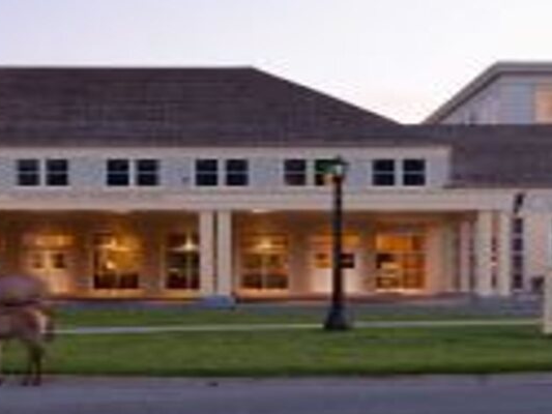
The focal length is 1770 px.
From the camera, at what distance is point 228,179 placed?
5965 cm

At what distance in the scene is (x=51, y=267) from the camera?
212 feet

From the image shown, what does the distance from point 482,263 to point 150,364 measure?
1379 inches

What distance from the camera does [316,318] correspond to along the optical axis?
140 ft

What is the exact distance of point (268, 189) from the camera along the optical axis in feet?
195

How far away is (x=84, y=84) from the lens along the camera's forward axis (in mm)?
61901

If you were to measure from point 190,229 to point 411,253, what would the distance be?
830 cm

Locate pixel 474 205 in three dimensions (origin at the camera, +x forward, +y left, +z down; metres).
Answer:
(59.04, -6.63, -0.05)

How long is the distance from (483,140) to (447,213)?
6719 millimetres

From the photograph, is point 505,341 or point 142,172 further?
point 142,172

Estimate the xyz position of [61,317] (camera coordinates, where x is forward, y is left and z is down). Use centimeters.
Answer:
(4397, 533, 274)

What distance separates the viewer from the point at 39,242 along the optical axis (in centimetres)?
6477

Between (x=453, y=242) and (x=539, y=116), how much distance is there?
42.1 feet

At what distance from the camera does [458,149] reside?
6710 cm

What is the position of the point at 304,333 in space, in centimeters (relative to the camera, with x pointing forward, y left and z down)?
(3319, -54, 238)

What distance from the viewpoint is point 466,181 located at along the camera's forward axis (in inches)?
2462

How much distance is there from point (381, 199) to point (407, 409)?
40751 mm

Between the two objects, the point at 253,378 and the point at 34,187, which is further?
the point at 34,187

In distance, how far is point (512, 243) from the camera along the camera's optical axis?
62.4 m

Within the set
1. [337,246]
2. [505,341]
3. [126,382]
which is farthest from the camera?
[337,246]

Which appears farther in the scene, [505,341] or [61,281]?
[61,281]

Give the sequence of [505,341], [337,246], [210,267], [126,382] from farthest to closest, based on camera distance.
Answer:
[210,267] → [337,246] → [505,341] → [126,382]

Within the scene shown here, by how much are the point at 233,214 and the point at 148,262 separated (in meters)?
5.67
